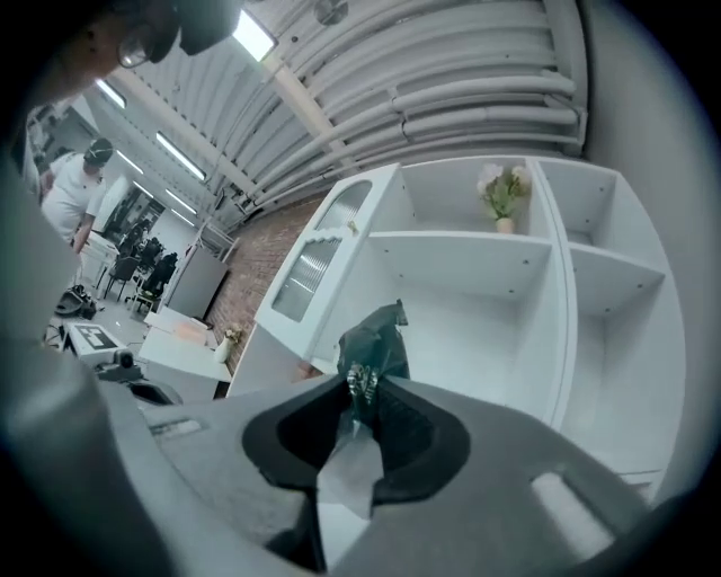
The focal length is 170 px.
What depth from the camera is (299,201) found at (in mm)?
1984

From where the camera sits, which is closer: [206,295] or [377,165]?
[377,165]

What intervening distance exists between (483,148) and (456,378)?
1.306 meters

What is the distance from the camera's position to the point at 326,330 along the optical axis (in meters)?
0.357

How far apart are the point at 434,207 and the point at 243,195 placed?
3304 millimetres

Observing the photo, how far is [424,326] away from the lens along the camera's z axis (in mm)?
493

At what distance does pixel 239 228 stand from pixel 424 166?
4.539m

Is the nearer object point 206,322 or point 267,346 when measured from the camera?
point 267,346

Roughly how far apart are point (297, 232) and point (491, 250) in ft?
5.007

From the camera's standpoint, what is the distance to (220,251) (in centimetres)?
285.7

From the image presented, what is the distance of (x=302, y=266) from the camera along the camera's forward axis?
504 mm

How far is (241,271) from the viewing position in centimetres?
184.4

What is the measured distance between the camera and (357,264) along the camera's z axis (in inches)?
16.32

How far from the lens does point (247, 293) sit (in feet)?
4.773

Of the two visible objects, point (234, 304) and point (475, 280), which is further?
point (234, 304)

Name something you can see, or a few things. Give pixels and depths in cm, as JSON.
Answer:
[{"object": "small potted plant", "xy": [501, 195], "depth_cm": 33.1}]

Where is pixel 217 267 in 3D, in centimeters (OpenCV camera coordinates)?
(-203.7, -26.8, 197.4)

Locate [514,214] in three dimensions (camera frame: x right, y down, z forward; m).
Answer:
(0.407, -0.192, 0.343)
